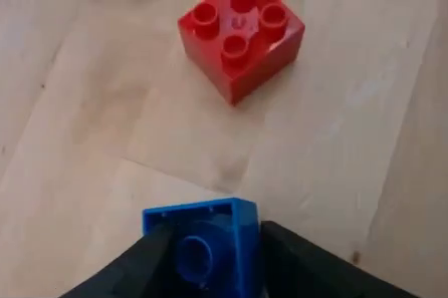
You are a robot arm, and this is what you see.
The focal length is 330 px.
tool-frame planar TCP move to the red four-stud block at (240, 41): 1cm right; 6cm up.
the small blue block at (204, 255) distance to camera: 9cm.
the red four-stud block at (240, 41) distance from viewpoint: 9cm.
